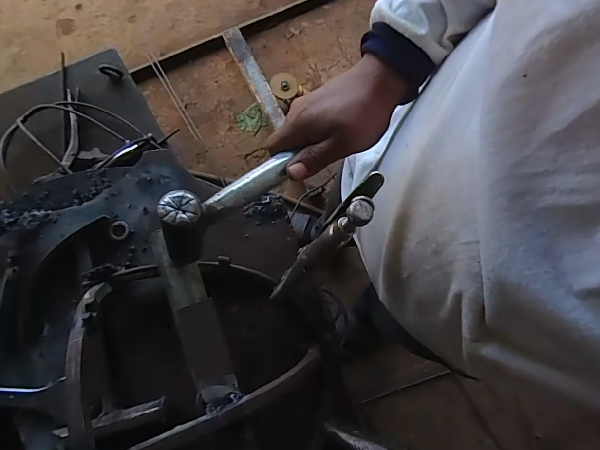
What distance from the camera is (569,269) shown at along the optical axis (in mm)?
192

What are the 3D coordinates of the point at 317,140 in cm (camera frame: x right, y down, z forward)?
(1.5, -7.3, 32.5)

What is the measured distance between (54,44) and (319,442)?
1.510m

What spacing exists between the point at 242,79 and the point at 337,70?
1.103 feet

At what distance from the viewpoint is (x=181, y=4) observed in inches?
52.41

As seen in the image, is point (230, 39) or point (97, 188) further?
point (230, 39)

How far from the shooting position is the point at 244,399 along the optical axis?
0.259m

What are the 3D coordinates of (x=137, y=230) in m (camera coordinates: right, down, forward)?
(-0.161, 0.006, 0.371)

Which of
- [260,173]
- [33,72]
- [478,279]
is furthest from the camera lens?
[33,72]

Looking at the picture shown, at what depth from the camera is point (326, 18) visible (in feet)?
4.471

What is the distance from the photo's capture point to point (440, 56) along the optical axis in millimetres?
309

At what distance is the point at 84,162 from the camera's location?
26.30 inches

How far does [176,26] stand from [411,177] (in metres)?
1.346

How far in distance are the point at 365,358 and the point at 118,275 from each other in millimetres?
1071

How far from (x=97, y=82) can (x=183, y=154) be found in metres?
0.544

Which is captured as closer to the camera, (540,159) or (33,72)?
(540,159)

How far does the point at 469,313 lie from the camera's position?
226 millimetres

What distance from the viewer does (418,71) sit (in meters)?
0.313

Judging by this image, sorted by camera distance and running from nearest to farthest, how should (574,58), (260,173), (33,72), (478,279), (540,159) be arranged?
(574,58) < (540,159) < (478,279) < (260,173) < (33,72)

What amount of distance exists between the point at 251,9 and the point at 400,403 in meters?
1.448

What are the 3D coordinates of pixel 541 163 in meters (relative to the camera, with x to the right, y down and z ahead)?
(0.119, -0.030, 0.185)

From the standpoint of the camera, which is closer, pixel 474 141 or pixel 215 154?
pixel 474 141

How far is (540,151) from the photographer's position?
7.23 inches
